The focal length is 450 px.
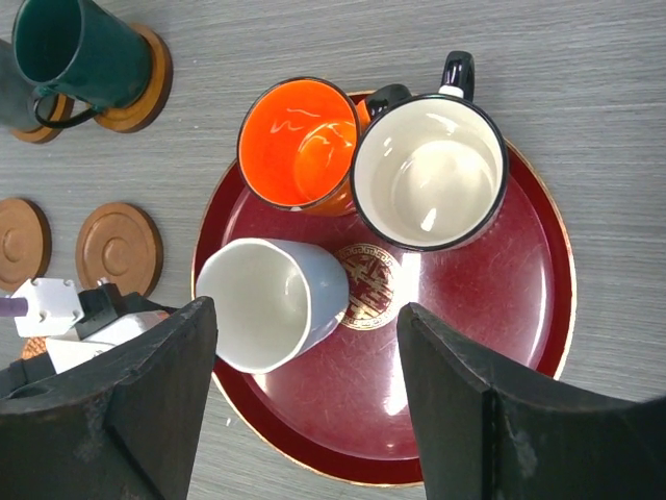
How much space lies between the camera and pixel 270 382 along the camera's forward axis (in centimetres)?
39.5

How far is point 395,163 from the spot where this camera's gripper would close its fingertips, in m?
0.185

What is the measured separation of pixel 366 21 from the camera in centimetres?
37.3

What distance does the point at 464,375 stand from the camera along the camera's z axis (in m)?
0.085

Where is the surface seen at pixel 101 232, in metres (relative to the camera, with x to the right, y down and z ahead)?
(-0.242, -0.018, 0.459)

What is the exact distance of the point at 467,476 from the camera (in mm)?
83

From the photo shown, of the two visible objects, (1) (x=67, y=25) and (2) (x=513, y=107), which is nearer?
(2) (x=513, y=107)

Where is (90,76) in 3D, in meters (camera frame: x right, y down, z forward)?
(-0.210, -0.150, 0.380)

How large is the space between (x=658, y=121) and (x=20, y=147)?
62.4 cm

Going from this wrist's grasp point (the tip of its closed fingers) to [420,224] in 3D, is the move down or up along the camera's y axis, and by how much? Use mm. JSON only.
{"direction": "up", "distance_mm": 39}

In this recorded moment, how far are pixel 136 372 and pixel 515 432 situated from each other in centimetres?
6.7

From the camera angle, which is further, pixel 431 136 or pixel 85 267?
pixel 85 267

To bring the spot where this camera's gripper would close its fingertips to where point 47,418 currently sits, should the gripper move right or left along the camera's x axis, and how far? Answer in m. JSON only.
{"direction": "left", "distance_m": 0.027}

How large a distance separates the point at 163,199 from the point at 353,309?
0.730 feet

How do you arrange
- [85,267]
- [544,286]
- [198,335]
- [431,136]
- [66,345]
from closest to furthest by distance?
[198,335]
[66,345]
[431,136]
[544,286]
[85,267]

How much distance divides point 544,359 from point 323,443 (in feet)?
0.618

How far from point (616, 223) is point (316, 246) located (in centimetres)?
20.8

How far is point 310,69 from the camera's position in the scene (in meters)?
0.390

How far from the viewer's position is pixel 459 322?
1.122ft

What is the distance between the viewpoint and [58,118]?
48.0 cm

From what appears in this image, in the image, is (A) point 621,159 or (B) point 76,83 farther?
(B) point 76,83

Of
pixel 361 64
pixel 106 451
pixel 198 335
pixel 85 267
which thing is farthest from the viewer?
pixel 85 267

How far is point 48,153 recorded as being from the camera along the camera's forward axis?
50.0cm

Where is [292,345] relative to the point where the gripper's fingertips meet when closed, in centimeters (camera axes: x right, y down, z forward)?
(-1.7, 4.2, 14.0)

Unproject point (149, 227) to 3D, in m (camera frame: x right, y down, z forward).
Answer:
(-0.181, -0.022, 0.436)

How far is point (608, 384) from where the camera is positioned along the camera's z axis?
1.019ft

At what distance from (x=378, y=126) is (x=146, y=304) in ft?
0.536
